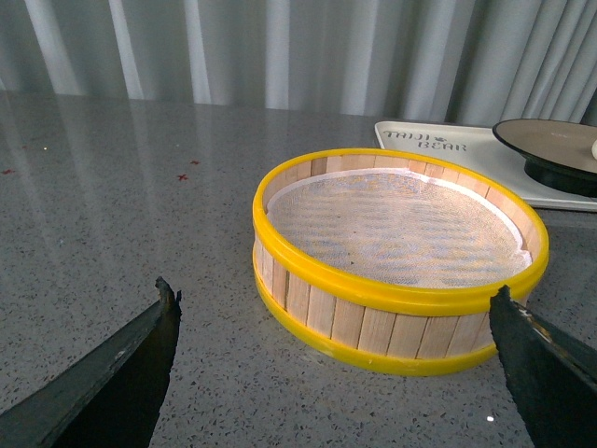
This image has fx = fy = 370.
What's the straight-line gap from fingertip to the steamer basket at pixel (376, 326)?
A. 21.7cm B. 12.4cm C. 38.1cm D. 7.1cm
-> B
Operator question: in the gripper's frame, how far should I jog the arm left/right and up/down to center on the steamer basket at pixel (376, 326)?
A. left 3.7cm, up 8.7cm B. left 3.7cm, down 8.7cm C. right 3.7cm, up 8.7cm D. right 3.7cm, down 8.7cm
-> D
